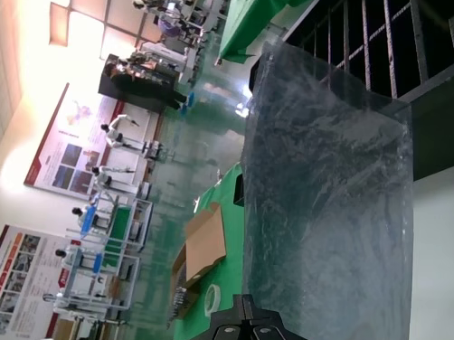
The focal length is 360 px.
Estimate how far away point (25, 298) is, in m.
6.76
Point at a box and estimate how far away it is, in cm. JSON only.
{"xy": [202, 250], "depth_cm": 121.6}
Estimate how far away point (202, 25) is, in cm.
638.0
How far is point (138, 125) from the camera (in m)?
8.53
